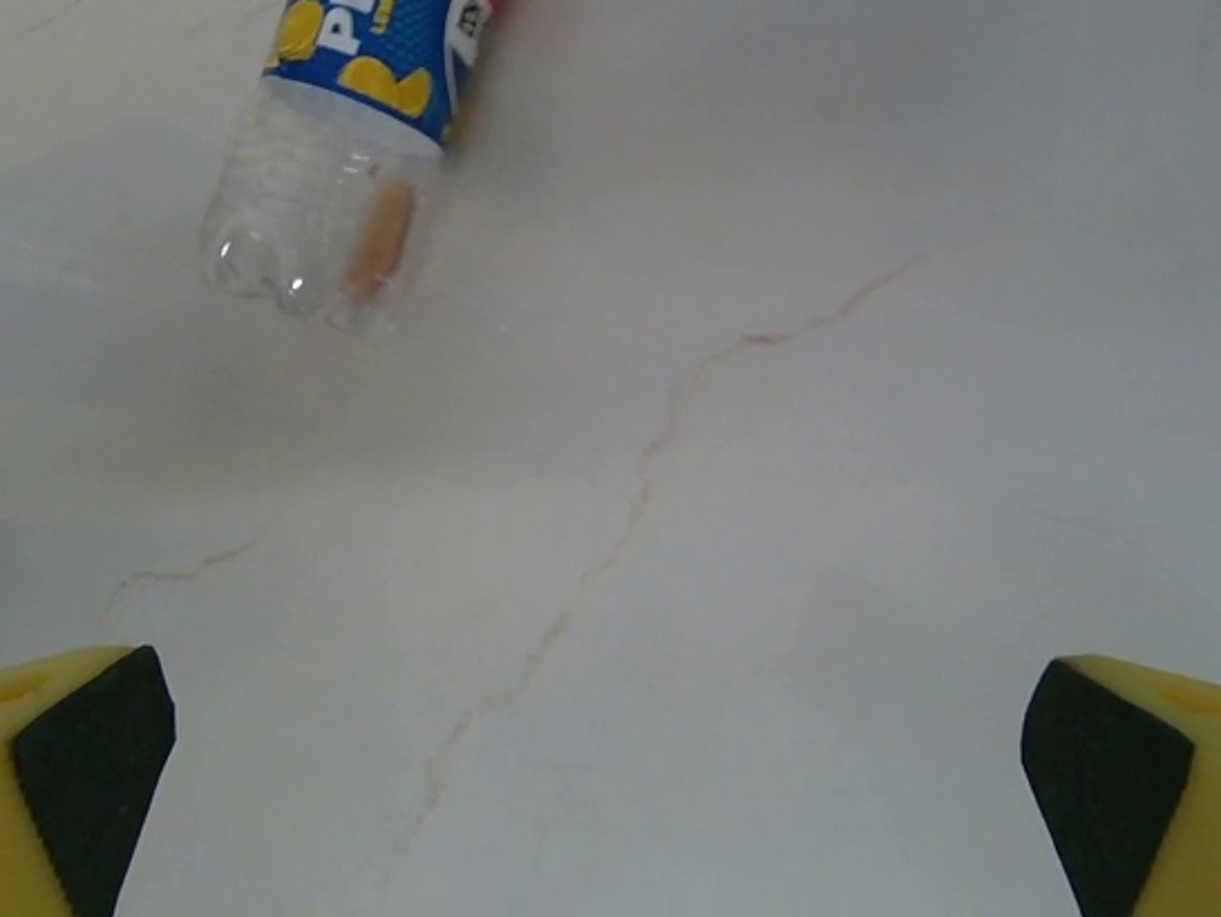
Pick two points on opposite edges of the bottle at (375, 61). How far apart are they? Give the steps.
Physical span ≈ 5.4 cm
Edges: (280, 26), (464, 94)
Span in pixels = √((464 − 280)² + (94 − 26)²) = 196 px
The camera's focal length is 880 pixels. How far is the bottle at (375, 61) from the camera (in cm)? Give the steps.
Depth = focal length × physical span / span in pixels = 880 × 5.4 / 196 = 24.2 cm
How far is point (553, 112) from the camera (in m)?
0.273
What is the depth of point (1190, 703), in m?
0.078
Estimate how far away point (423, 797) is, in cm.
25.6
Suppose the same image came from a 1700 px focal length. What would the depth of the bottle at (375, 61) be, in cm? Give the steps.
Depth = focal length × physical span / span in pixels = 1700 × 5.4 / 196 = 46.8 cm
